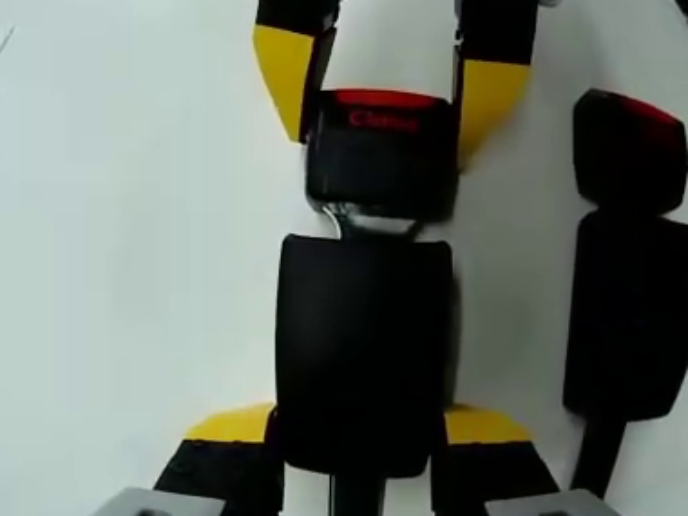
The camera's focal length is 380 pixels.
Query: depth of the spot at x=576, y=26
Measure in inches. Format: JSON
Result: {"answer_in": 6.0}
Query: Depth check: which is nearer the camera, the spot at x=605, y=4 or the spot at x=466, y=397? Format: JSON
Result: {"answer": "spot at x=466, y=397"}
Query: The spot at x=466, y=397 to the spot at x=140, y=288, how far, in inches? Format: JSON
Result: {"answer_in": 5.3}
